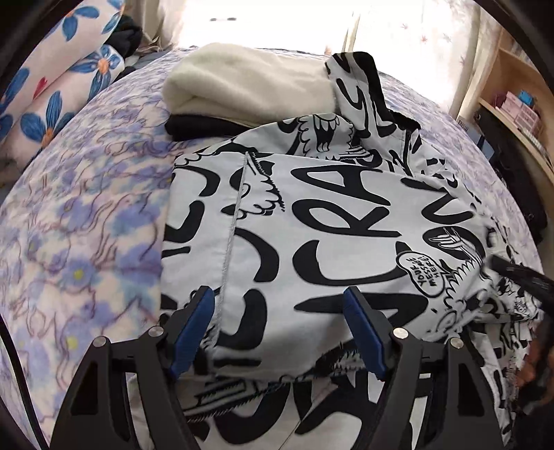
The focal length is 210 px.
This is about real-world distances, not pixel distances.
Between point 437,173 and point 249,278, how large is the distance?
0.40 m

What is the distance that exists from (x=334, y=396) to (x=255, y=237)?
13.4 cm

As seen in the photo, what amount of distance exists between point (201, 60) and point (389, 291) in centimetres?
39.7

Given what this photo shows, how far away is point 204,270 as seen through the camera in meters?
0.15

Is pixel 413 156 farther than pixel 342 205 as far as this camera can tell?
Yes

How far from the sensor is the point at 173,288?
0.14 metres

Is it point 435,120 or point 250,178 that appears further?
point 435,120

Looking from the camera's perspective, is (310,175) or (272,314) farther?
(310,175)

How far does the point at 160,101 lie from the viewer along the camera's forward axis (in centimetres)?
34.2

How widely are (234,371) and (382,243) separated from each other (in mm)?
149

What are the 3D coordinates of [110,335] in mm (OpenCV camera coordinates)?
(-126, 77, 114)

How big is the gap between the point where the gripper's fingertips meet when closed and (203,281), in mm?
52

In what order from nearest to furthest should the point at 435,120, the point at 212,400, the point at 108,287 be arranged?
the point at 212,400 < the point at 108,287 < the point at 435,120

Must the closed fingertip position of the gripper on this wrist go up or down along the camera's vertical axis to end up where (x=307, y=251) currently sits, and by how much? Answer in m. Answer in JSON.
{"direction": "up", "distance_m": 0.023}

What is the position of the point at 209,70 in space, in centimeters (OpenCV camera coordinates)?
(-9.8, -24.5, 23.8)

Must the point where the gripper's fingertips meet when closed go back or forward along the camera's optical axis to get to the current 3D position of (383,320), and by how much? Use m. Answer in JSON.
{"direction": "back", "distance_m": 0.050}

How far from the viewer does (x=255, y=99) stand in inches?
9.85

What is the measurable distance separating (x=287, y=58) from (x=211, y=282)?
0.45 metres

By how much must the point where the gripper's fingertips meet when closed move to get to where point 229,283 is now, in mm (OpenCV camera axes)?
(-31, -2, 8)

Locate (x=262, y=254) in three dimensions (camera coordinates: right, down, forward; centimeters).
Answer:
(-0.9, 1.4, 15.4)

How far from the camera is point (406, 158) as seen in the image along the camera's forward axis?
307 millimetres

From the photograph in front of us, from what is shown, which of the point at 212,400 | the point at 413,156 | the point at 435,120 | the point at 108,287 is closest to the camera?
the point at 212,400

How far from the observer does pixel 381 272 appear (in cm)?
14.3

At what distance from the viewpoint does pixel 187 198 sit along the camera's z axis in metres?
0.19

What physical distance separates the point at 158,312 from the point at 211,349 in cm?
5.8

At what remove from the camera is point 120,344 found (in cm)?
6.4

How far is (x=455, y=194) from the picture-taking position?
0.959 ft
